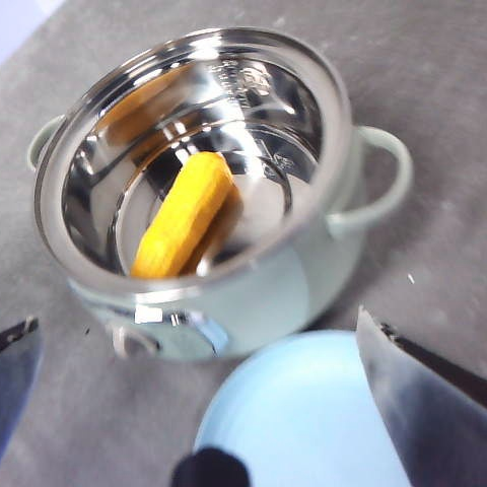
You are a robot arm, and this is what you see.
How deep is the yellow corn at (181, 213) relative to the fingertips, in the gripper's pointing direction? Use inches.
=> 8.9 inches
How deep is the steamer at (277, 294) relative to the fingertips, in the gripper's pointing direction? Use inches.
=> 5.7 inches
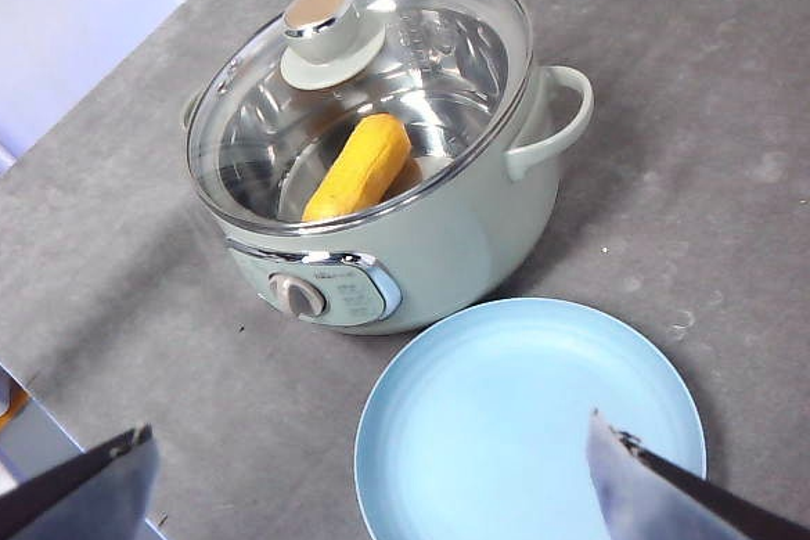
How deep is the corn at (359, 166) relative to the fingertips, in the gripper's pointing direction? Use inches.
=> 13.3 inches
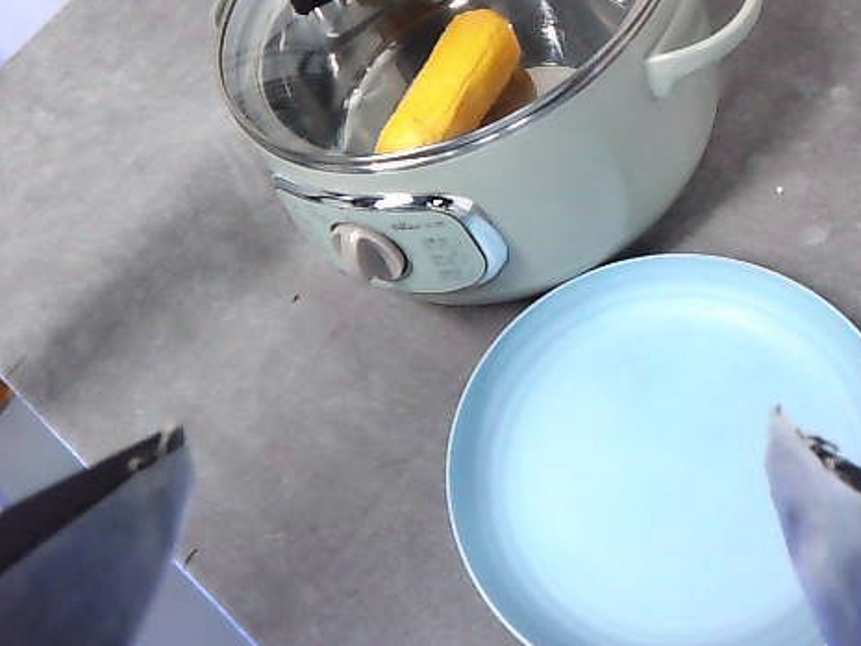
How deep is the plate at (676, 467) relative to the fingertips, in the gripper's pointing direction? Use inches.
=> 8.1 inches
